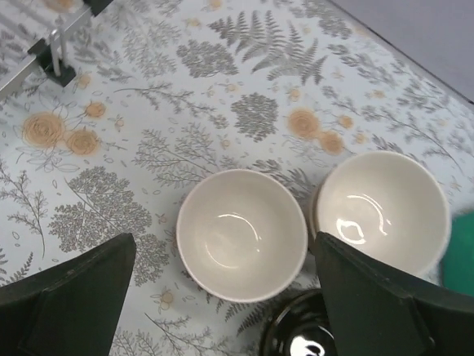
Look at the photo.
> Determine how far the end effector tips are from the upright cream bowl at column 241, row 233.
The Euclidean distance from the gripper fingertips to the upright cream bowl at column 241, row 233 is 7.5 inches.
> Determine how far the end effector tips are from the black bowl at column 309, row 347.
The Euclidean distance from the gripper fingertips to the black bowl at column 309, row 347 is 7.8 inches.
